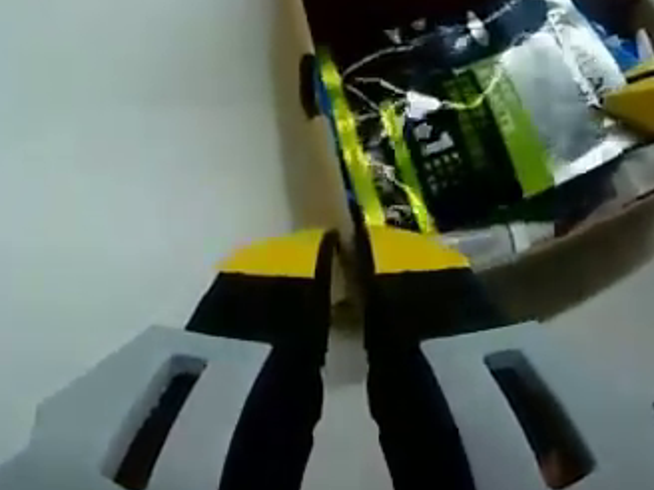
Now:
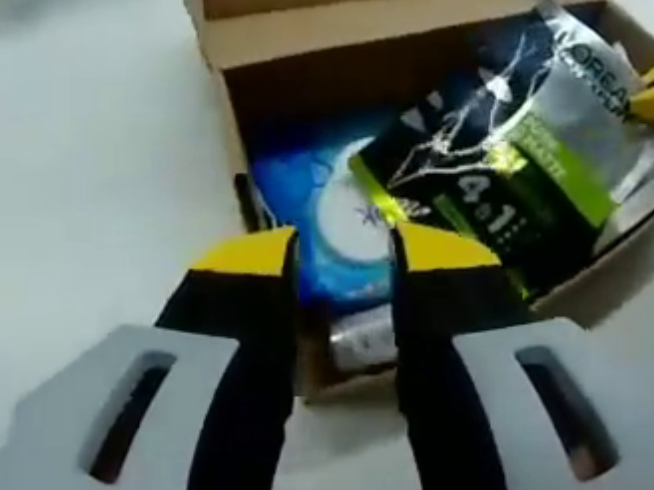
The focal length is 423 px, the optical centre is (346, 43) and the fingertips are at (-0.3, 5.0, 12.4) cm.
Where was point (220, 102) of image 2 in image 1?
out of view
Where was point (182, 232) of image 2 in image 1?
[219, 134]
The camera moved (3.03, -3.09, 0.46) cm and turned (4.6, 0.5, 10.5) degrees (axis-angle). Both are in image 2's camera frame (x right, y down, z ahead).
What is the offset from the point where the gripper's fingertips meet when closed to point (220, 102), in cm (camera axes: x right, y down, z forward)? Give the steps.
In image 1: out of view, so can't triangulate
Depth by eye ~ 18.8 cm
Right of the camera ~ -5.8 cm
Down from the camera ~ 2.8 cm
From the fingertips = (right, down, depth) - fingertips = (-5.8, 2.8, 18.8) - (-0.3, 5.0, 12.4) = (-5.5, -2.2, 6.4) cm
Between the fingers? no
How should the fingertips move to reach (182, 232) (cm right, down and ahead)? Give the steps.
In image 1: (219, 134)
Lens distortion: too large to triangulate
Depth by eye ~ 21.8 cm
Right of the camera ~ -9.7 cm
Down from the camera ~ 11.2 cm
From the fingertips = (right, down, depth) - fingertips = (-9.7, 11.2, 21.8) - (-0.3, 5.0, 12.4) = (-9.4, 6.2, 9.4) cm
Between the fingers? no
